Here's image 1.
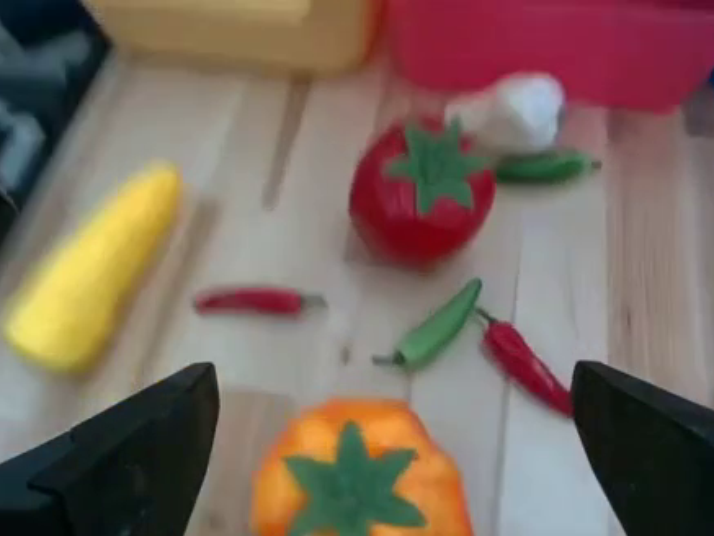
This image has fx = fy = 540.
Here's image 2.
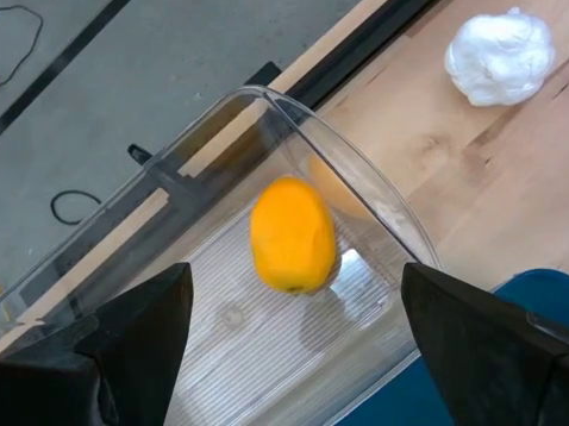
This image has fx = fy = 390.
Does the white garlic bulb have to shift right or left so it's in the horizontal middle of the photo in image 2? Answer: left
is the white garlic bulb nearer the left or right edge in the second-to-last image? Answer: right
